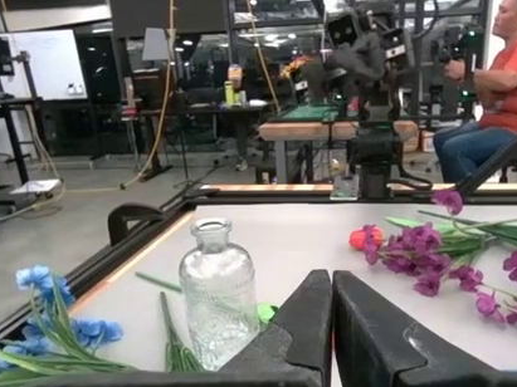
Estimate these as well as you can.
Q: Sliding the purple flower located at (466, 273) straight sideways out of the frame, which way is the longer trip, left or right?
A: left
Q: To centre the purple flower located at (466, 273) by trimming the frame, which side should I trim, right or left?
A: left
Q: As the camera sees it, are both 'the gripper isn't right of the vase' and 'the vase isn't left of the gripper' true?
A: no
